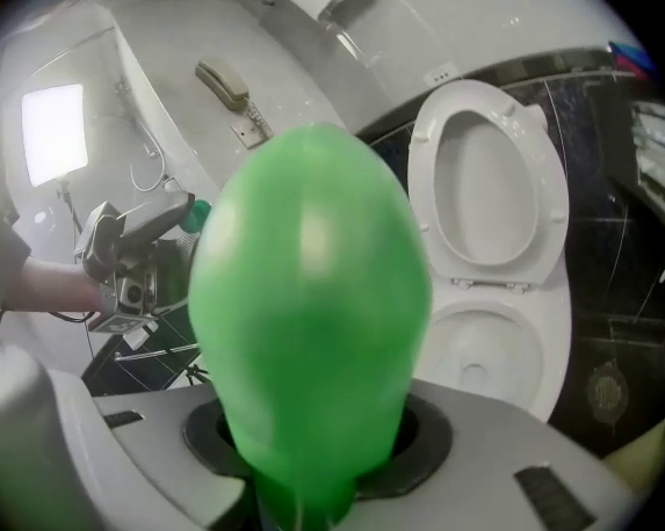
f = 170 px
The actual distance between the spot at pixel column 420, row 205 and the green cleaner bottle located at column 312, row 315 is close to 45.4 centimetres.
Taking depth into account, the spot at pixel column 399, row 148 and the spot at pixel column 221, row 150 are 59.3 centimetres apart.
Relative to the camera, the spot at pixel column 221, row 150 sits at a depth of 36.3 centimetres.
The distance from the camera to the green cleaner bottle located at column 312, row 315 is 4.7 centimetres.
